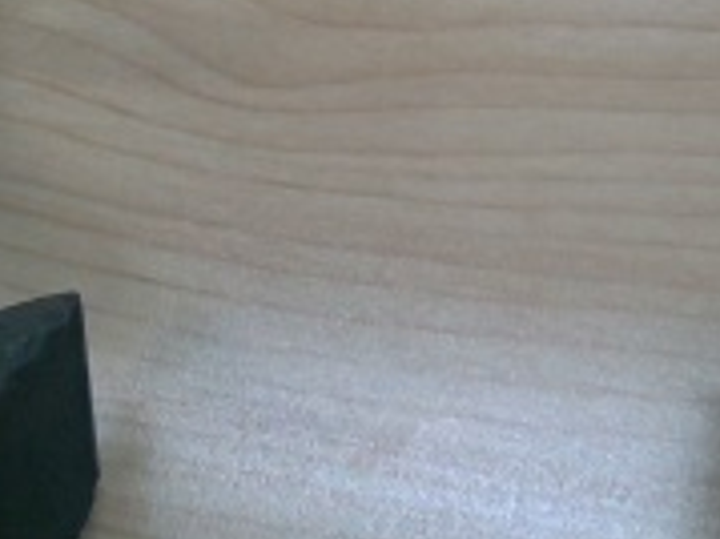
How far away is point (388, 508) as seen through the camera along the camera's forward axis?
0.332ft

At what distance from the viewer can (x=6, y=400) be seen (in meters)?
0.072

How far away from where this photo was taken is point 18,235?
11.9 centimetres

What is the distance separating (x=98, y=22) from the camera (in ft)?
0.455

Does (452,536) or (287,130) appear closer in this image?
(452,536)

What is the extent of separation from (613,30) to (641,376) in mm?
58

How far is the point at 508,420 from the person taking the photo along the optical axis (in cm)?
10.6

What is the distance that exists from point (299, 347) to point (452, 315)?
0.020m

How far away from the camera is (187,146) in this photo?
127mm

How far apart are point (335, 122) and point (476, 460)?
2.11 inches

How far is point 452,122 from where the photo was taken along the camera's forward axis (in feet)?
0.421

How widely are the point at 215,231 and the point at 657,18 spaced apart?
77 millimetres

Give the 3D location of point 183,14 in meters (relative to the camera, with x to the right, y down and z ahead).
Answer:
(-0.028, -0.040, 0.140)

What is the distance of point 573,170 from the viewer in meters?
0.124

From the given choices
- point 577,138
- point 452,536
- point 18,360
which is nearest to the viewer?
point 18,360

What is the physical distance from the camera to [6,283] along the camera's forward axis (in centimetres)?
11.6

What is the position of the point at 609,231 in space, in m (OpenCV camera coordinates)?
(0.034, -0.005, 0.119)

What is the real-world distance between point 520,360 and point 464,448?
14mm

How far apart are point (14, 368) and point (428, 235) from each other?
0.199 feet

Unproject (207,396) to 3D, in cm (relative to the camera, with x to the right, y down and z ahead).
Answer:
(-1.9, 1.6, 10.8)

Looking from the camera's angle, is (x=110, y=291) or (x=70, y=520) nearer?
(x=70, y=520)

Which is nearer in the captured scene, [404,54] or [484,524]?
[484,524]

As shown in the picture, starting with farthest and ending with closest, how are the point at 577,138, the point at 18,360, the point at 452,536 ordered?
1. the point at 577,138
2. the point at 452,536
3. the point at 18,360
